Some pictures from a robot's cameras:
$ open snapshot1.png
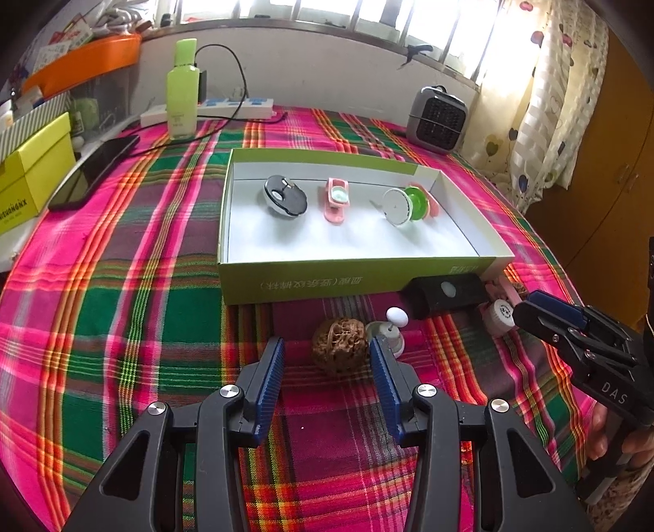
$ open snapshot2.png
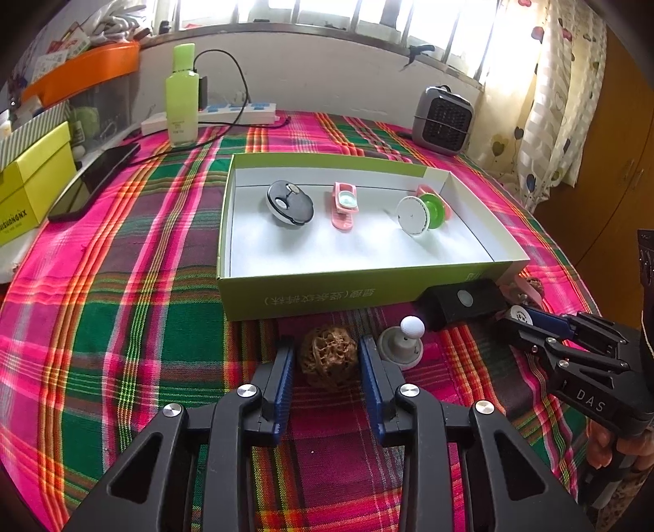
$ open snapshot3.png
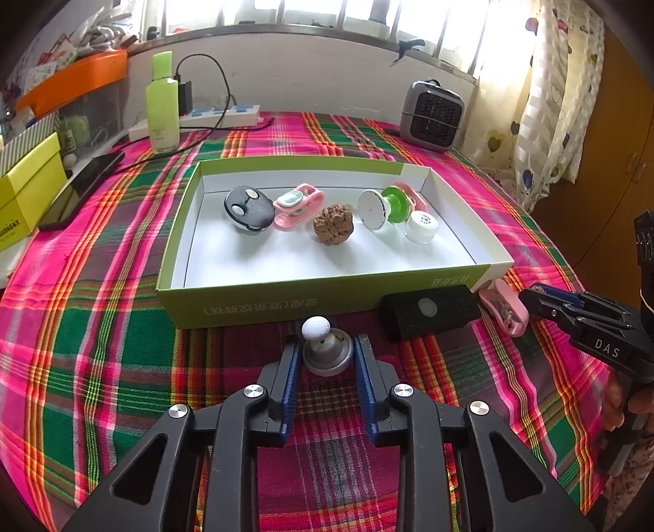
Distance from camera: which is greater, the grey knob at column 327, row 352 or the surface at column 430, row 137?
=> the surface at column 430, row 137
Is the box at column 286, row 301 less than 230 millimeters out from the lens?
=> yes
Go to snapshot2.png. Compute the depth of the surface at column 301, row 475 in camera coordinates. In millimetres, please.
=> 87 millimeters
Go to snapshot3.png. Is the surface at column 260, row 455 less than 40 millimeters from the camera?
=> no
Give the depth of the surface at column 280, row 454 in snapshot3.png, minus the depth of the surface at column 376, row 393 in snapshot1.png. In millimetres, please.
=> -31 millimeters
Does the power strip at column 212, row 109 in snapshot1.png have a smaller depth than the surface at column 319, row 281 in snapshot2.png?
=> no
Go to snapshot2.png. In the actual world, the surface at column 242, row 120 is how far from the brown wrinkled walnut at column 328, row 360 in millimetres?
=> 414 millimeters
